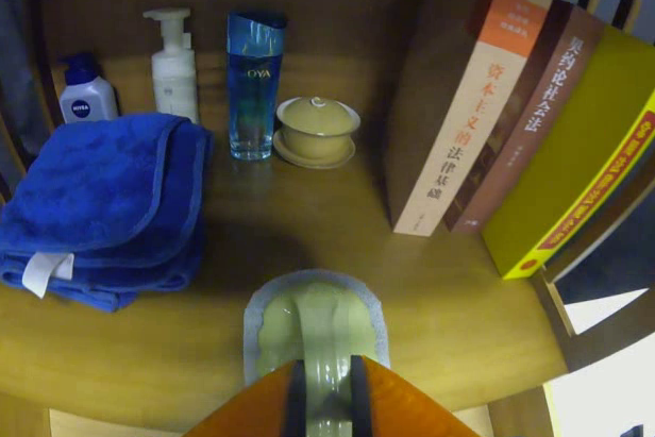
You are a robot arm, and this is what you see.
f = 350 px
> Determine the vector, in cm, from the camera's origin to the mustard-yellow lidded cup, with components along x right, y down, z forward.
[-0.7, -10.7, 30.3]
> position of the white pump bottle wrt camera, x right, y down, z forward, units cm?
[-14.0, -17.0, 26.9]
